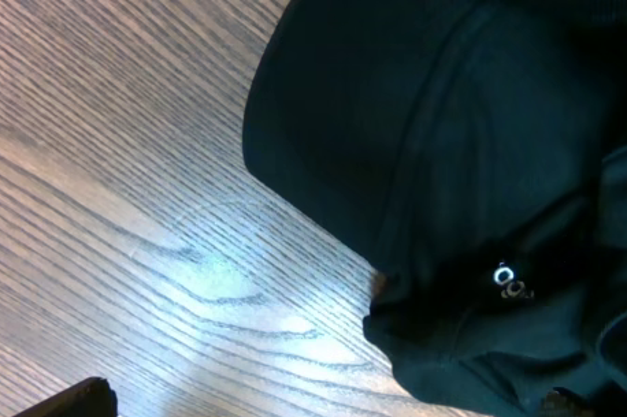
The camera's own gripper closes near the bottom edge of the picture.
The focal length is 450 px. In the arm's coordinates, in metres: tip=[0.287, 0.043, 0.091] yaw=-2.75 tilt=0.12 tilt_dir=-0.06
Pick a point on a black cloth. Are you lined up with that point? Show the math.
Black cloth: at (514, 142)
Going straight down, the gripper lands at: (351, 239)
Gap right in the picture: about 0.057 m
Gap up in the picture: about 0.041 m
Picture right, in the arm's axes = (cos(yaw), sin(yaw)) = (cos(-2.75), sin(-2.75)) = (-0.924, -0.382)
Picture up, in the arm's axes = (-sin(yaw), cos(yaw)) = (0.382, -0.924)
Move = gap right * picture right + gap up * picture up = 0.057 * (-0.924, -0.382) + 0.041 * (0.382, -0.924) = (-0.037, -0.060) m
Target = tip + move = (0.287, 0.043) + (-0.037, -0.060) = (0.250, -0.017) m
Length of the move = sqrt((-0.037)^2 + (-0.060)^2) = 0.070 m
Lined up (within 0.02 m)? 0.070 >= 0.02, so no
